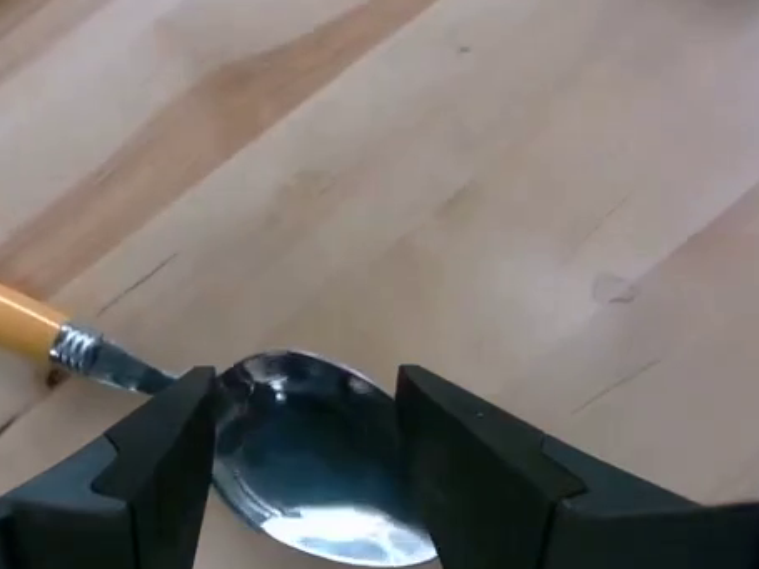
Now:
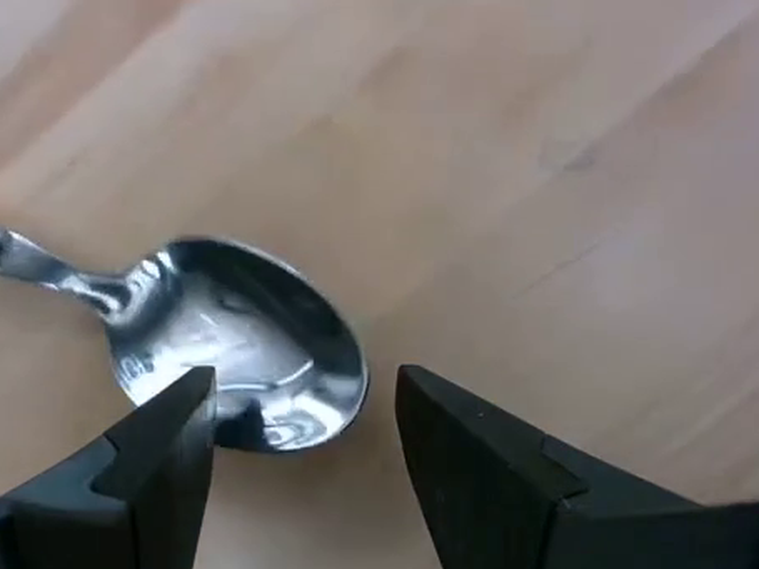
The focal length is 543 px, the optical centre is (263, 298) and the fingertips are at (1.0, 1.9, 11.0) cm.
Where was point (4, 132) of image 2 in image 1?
[85, 236]
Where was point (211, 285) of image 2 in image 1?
[293, 404]
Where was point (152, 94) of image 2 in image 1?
[236, 209]
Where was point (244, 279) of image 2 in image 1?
[323, 397]
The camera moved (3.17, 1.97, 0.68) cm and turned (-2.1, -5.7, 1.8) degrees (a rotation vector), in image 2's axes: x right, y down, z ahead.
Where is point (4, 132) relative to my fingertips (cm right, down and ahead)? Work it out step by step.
Match in image 1: (85, 236)
Lens distortion: small
Corrected for the turn = (85, 236) rotated by (2.1, 5.7, -1.8) degrees = (140, 222)
Shift in x = 140 - 4 = 136 px
Pixels from centre = 140 - 263 = -123 px
Depth = (focal length * move right - pixels from centre * move ahead) / shift = (543 * 3.17 - (-123) * 0.68) / 136 = (1721.31 - (-83.64)) / 136 = 1804.95 / 136 = 13.3 cm
Right of the camera = (x - centre x) * depth / focal length = (4 - 263) * 13.3 / 543 = -6.3 cm
Down from the camera = (y - centre y) * depth / focal length = (132 - 298) * 13.3 / 543 = -4.1 cm
From the fingertips = (right, down, depth) - fingertips = (-6.3, -4.1, 13.3) - (1.0, 1.9, 11.0) = (-7.3, -6.0, 2.3) cm
Would closing now pinch that exact spot? no
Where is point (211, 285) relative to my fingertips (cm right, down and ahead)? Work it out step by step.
Match in image 1: (293, 404)
Lens distortion: small
Corrected for the turn = (293, 404) rotated by (2.1, 5.7, -1.8) degrees = (350, 383)
Shift in x = 350 - 211 = 139 px
Pixels from centre = 350 - 263 = 87 px
Depth = (focal length * move right - pixels from centre * move ahead) / shift = (543 * 3.17 - 87 * 0.68) / 139 = (1721.31 - 59.16) / 139 = 1662.15 / 139 = 12.0 cm
Right of the camera = (x - centre x) * depth / focal length = (211 - 263) * 12.0 / 543 = -1.1 cm
Down from the camera = (y - centre y) * depth / focal length = (285 - 298) * 12.0 / 543 = -0.3 cm
From the fingertips = (right, down, depth) - fingertips = (-1.1, -0.3, 12.0) - (1.0, 1.9, 11.0) = (-2.1, -2.2, 1.0) cm
Would closing now pinch that exact spot? no
